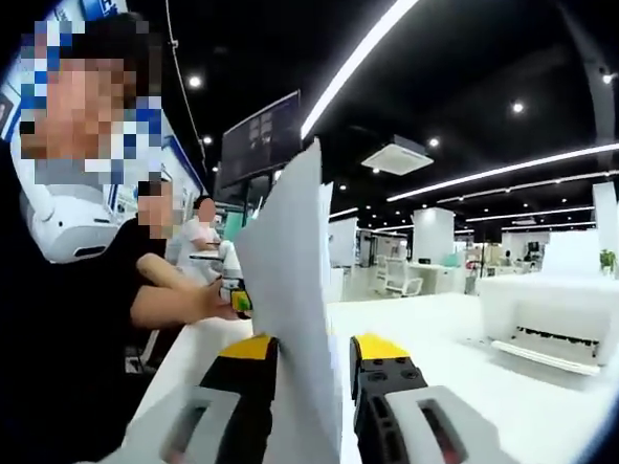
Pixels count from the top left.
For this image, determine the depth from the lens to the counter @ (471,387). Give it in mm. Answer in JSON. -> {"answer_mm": 191}
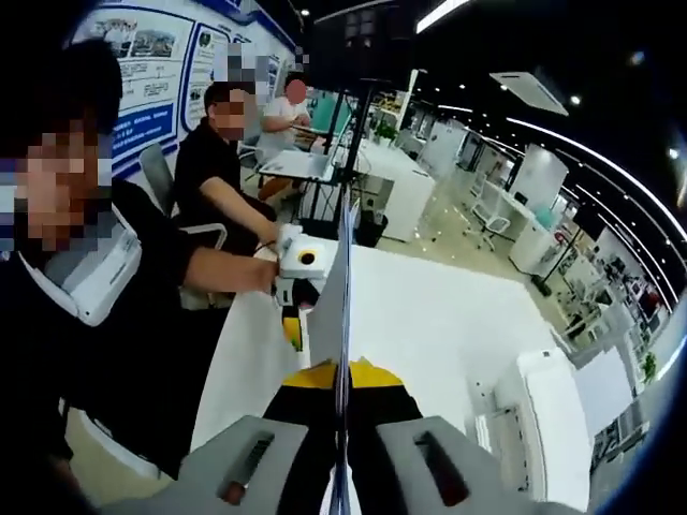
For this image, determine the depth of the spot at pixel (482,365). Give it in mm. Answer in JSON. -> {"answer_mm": 471}
